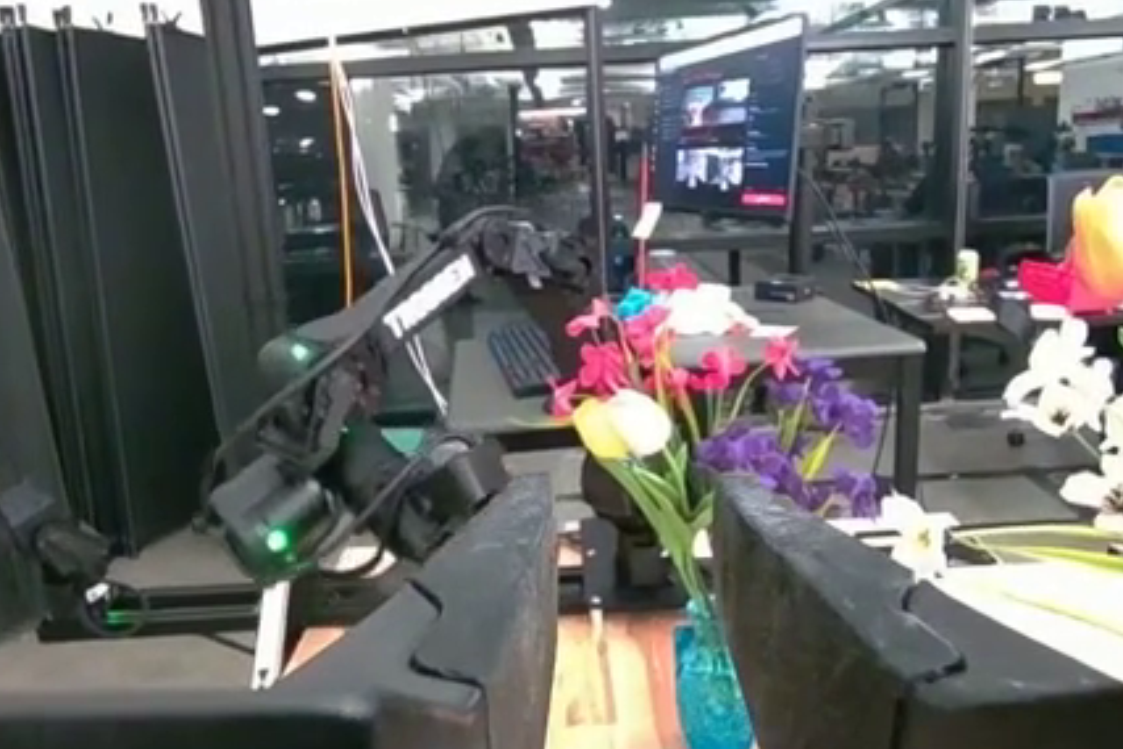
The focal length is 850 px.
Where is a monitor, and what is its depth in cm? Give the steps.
Location: (727, 82)
Edge pixels: (724, 215), (730, 36)
Size in pixels = √((730 - 724)² + (215 - 36)²) = 179 px
Physical size ≈ 29.7 cm
Distance from the camera = focal length · physical size / size in pixels = 850 · 29.7 / 179 = 141.0 cm
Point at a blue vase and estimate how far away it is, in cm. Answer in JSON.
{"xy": [716, 726], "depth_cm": 65.5}
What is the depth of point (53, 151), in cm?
238.7
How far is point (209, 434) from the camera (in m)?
2.974
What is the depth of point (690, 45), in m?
1.563
